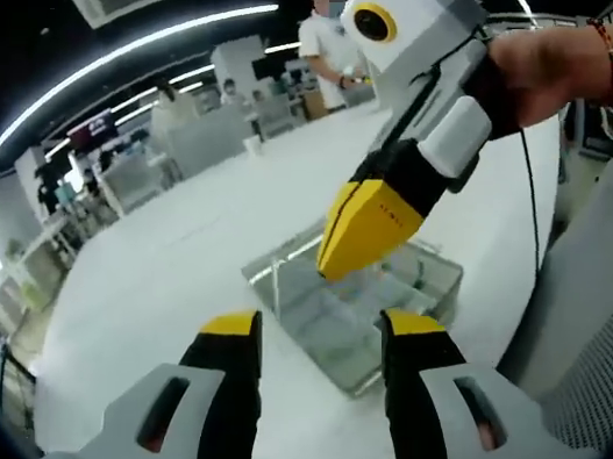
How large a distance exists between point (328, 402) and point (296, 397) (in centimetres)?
3.3

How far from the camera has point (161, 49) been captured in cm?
310.4

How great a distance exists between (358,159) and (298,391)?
0.57 metres

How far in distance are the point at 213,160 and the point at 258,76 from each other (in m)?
2.89

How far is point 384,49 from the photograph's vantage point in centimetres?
11.2

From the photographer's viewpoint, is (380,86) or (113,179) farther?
(113,179)

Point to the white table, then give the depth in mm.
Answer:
(169, 284), 409 mm

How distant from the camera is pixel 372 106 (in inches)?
49.74

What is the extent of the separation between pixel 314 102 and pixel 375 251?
438.1 cm

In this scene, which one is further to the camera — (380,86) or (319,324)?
(380,86)

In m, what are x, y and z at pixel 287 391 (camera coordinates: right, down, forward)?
(-0.020, 0.163, 0.210)

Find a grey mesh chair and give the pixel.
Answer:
(610, 318)

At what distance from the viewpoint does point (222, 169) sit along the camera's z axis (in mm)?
969

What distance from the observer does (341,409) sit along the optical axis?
0.18 m

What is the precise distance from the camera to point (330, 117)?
49.50 inches

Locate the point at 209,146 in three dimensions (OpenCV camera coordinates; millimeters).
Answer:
(-522, -430, 1201)

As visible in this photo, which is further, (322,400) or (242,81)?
(242,81)

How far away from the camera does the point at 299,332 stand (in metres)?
0.26

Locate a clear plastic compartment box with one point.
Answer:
(297, 298)

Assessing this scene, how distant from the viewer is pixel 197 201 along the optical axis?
0.74 meters
